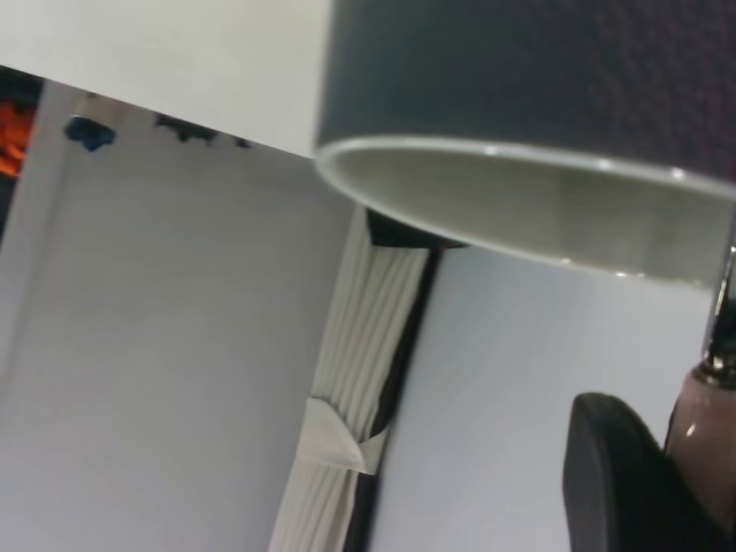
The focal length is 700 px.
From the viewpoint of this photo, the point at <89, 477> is 117.8cm away.
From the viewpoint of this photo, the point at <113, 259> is 118.1cm away.
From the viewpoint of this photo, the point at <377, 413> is 111.4cm away.
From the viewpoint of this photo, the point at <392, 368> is 110.9cm away.
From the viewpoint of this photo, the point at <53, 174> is 114.5cm away.
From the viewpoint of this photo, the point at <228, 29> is 40.2cm away.
